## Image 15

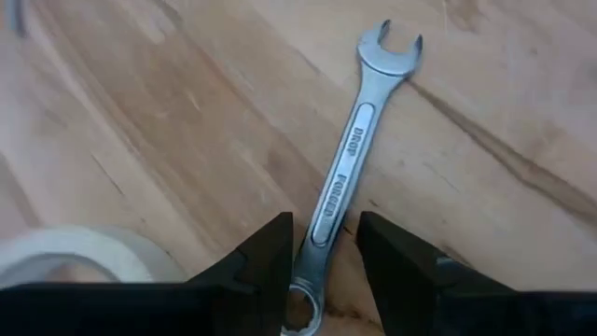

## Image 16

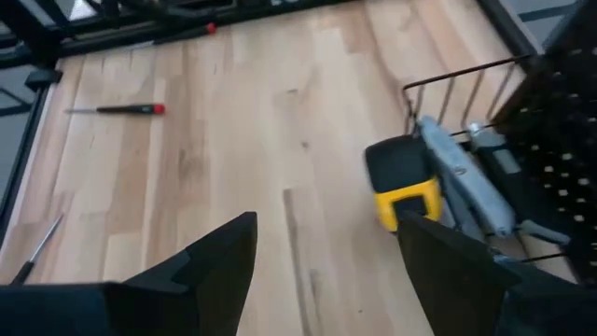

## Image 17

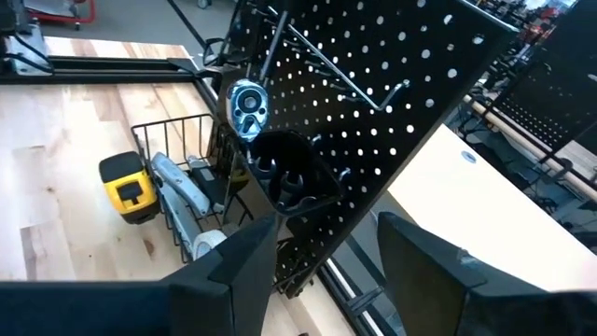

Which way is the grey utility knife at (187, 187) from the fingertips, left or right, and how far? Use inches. left by 7.3 in
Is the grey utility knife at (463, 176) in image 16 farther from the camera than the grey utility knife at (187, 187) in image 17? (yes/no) no
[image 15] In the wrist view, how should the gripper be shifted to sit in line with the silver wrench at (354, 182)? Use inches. right by 0.2 in; up by 0.8 in
